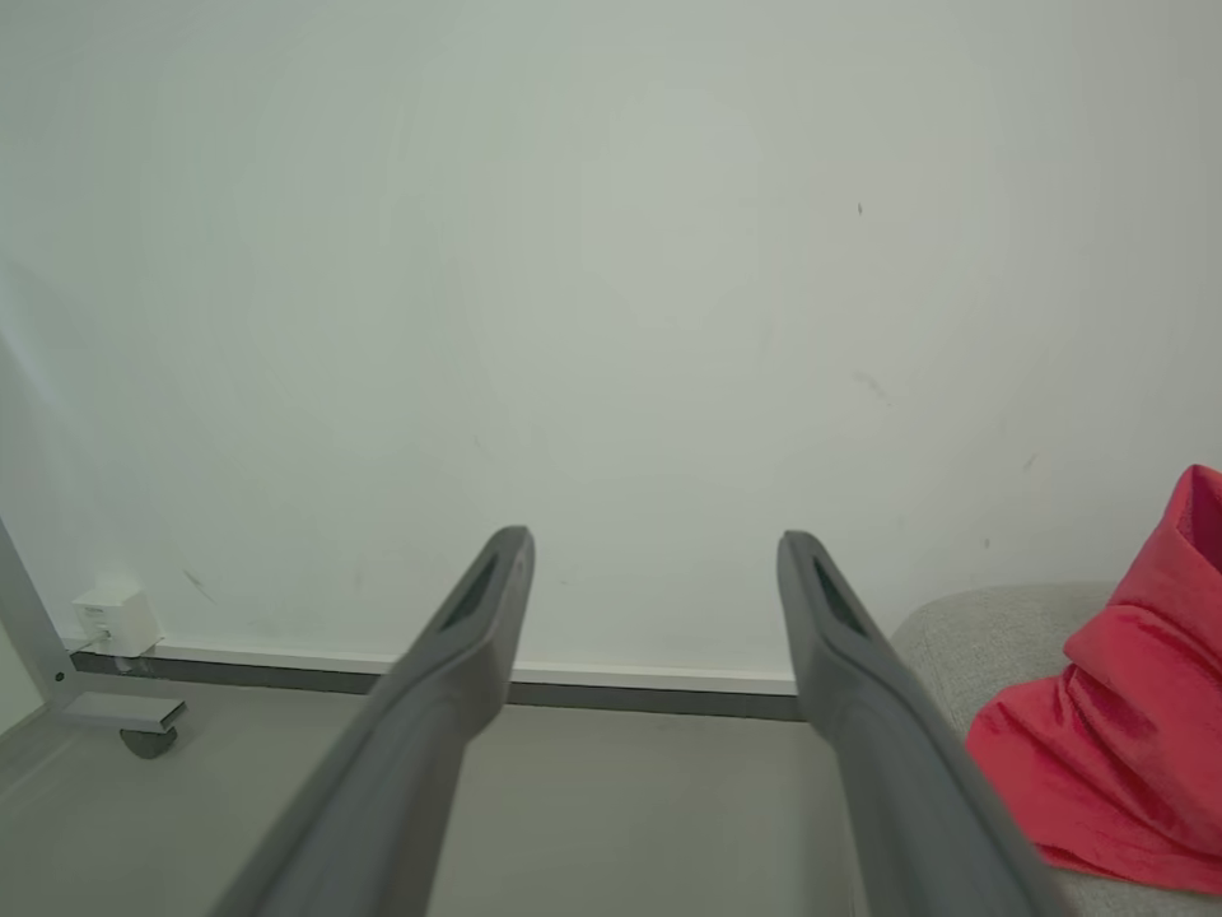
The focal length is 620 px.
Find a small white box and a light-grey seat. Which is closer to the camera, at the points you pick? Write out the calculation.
Small white box: pixel (112, 609), depth ~ 84.9 cm
Light-grey seat: pixel (978, 641), depth ~ 39.2 cm
Depths: 39.2 < 84.9
Answer: light-grey seat
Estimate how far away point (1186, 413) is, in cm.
57.8
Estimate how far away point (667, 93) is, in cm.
54.2
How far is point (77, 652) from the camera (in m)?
0.914
